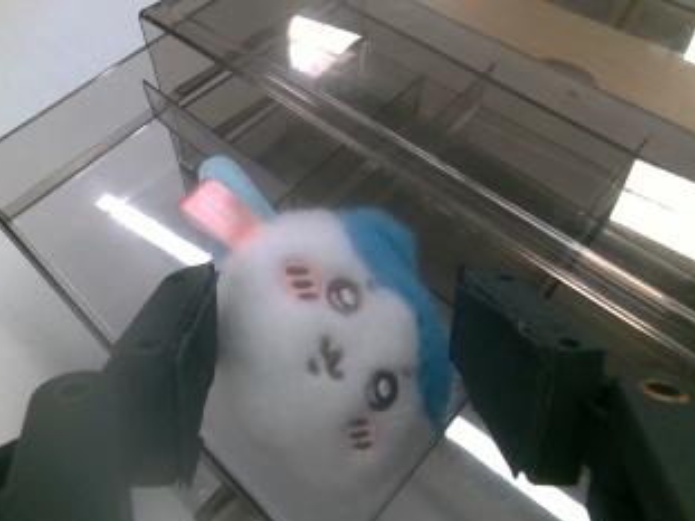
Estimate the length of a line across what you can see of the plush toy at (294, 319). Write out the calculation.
Physical size ≈ 4.3 cm
Endpoints: (220, 334), (428, 293)
Size in the image = √((428 − 220)² + (334 − 293)²) = 212 px
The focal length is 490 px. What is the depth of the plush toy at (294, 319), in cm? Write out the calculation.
Distance = focal length × physical size / size in the image = 490 × 4.3 / 212 = 9.9 cm
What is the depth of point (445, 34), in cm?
22.8
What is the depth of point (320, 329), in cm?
9.3
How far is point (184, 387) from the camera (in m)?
0.074
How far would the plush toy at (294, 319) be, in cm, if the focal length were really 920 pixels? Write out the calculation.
Distance = focal length × physical size / size in the image = 920 × 4.3 / 212 = 18.7 cm
